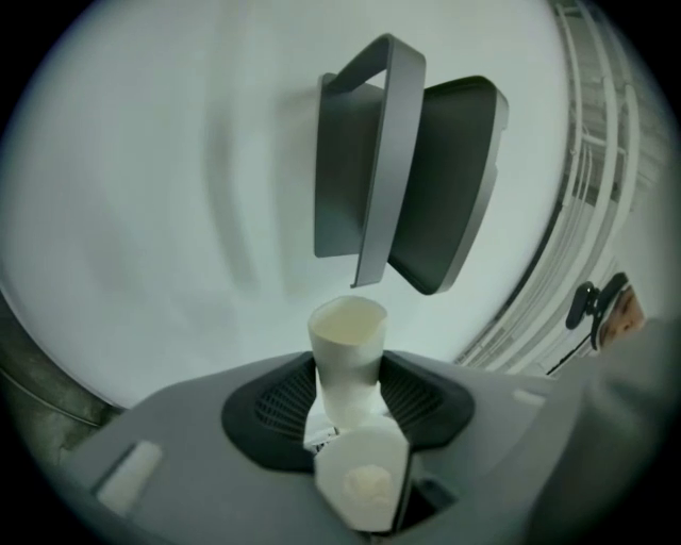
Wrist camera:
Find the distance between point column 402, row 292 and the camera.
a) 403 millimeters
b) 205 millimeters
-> b) 205 millimeters
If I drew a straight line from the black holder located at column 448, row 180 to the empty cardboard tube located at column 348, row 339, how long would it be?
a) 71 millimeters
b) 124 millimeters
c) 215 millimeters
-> b) 124 millimeters
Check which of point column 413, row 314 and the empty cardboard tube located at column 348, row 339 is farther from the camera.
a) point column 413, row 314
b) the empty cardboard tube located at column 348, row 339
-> a) point column 413, row 314
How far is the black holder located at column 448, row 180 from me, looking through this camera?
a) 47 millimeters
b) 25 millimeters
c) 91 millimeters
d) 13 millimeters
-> c) 91 millimeters
